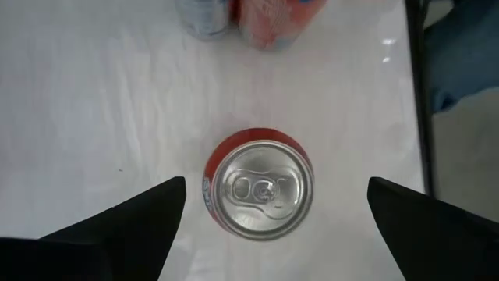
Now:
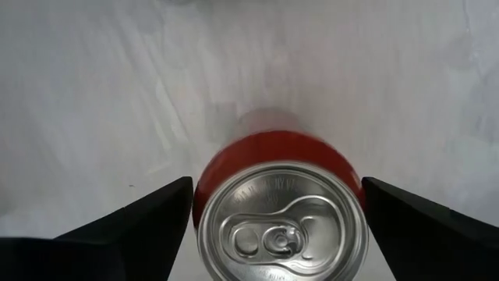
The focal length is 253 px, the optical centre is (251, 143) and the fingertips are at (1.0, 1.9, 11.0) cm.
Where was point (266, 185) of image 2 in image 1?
[258, 155]
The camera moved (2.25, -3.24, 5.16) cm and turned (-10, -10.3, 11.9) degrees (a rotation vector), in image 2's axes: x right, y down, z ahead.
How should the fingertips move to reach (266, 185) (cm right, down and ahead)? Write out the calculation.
Same point in image 1: (258, 155)
Lens distortion: small
Without the rotation = (258, 155) rotated by (10, 10.3, -11.9) degrees = (302, 104)
Shift in y = 104 − 185 = -81 px
Pixels from centre = 104 − 143 = -39 px
Depth = (focal length × move down − pixels from centre × move ahead) / shift = (253 × (-3.24) − (-39) × 5.16) / (-81) = (-819.72 − (-201.24)) / (-81) = -618.48 / (-81) = 7.6 cm
Right of the camera = (x − centre x) × depth / focal length = (266 − 251) × 7.6 / 253 = 0.5 cm
Down from the camera = (y − centre y) × depth / focal length = (185 − 143) × 7.6 / 253 = 1.3 cm
From the fingertips = (right, down, depth) − fingertips = (0.5, 1.3, 7.6) − (1.0, 1.9, 11.0) = (-0.5, -0.6, -3.4) cm
Would the fingertips close on that exact spot? maybe
